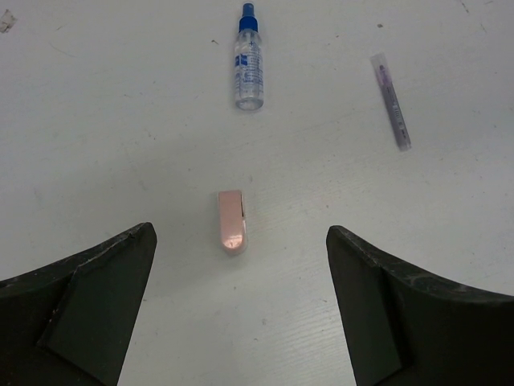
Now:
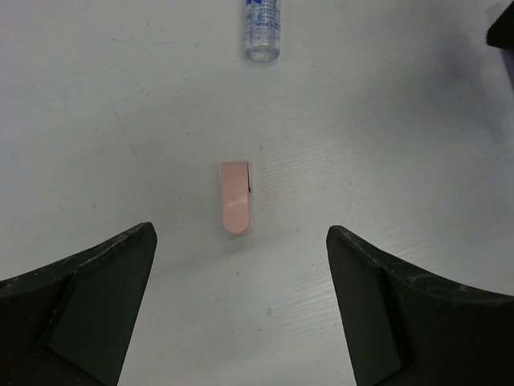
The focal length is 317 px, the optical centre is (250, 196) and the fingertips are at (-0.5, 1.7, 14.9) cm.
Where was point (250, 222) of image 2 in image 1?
[244, 242]
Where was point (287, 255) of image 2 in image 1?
[278, 270]
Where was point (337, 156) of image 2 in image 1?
[315, 184]
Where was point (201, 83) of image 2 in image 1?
[200, 128]
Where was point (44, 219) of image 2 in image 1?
[61, 247]
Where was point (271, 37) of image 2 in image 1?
[255, 90]
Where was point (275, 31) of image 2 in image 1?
[259, 86]
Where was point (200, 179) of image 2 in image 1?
[200, 208]
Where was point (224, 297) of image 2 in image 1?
[223, 310]
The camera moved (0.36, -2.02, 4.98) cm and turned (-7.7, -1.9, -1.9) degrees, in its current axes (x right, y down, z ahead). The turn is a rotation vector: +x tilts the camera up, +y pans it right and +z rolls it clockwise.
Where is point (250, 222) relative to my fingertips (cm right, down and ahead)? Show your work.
In image 1: (244, 242)
Lens distortion: small
Corrected for the turn = (244, 242) rotated by (7.7, 1.9, 1.9) degrees = (254, 199)
Disparity in y = 199 - 222 = -23 px
Pixels from centre = 199 - 196 = 3 px
Depth = (focal length × move down - pixels from centre × move ahead) / disparity = (317 × (-2.02) - 3 × 4.98) / (-23) = (-640.34 - 14.94) / (-23) = -655.28 / (-23) = 28.5 cm
Right of the camera = (x - centre x) × depth / focal length = (250 - 250) × 28.5 / 317 = 0.0 cm
Down from the camera = (y - centre y) × depth / focal length = (222 - 196) × 28.5 / 317 = 2.3 cm
Offset = (right, down, depth) - fingertips = (0.0, 2.3, 28.5) - (-0.5, 1.7, 14.9) = (0.5, 0.6, 13.6) cm
Between the fingers? no
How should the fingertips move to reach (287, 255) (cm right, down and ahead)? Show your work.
In image 1: (278, 270)
Lens distortion: small
Corrected for the turn = (278, 270) rotated by (7.7, 1.9, 1.9) degrees = (286, 227)
Disparity in y = 227 - 255 = -28 px
Pixels from centre = 227 - 196 = 31 px
Depth = (focal length × move down - pixels from centre × move ahead) / disparity = (317 × (-2.02) - 31 × 4.98) / (-28) = (-640.34 - 154.38) / (-28) = -794.72 / (-28) = 28.4 cm
Right of the camera = (x - centre x) × depth / focal length = (287 - 250) × 28.4 / 317 = 3.3 cm
Down from the camera = (y - centre y) × depth / focal length = (255 - 196) × 28.4 / 317 = 5.3 cm
Offset = (right, down, depth) - fingertips = (3.3, 5.3, 28.4) - (-0.5, 1.7, 14.9) = (3.8, 3.6, 13.5) cm
Between the fingers? no
